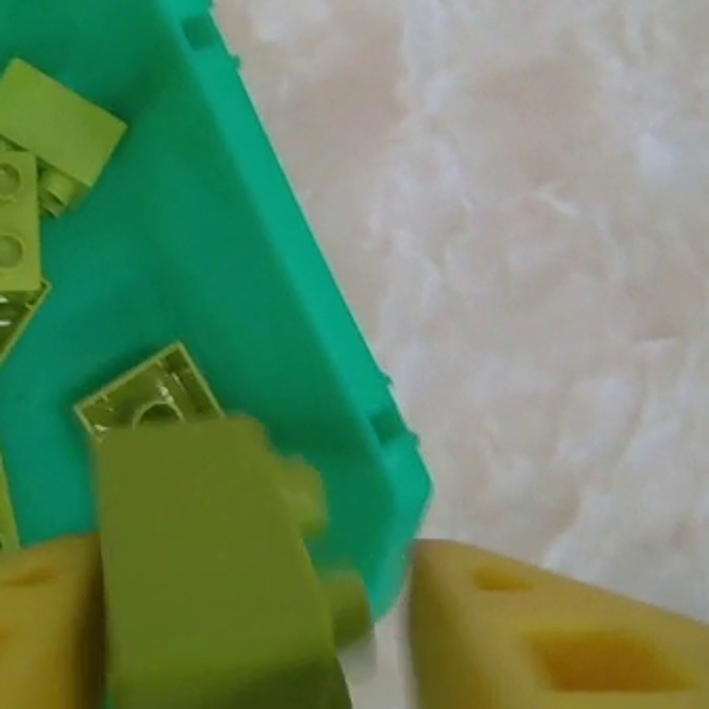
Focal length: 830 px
Distance to the camera of the blurred yellow-green lego at pixel 217,585, compared with the green container at pixel 228,188: closer.
Considering only the image's vertical axis, the way the green container at pixel 228,188 lies from the blurred yellow-green lego at pixel 217,585 is up.
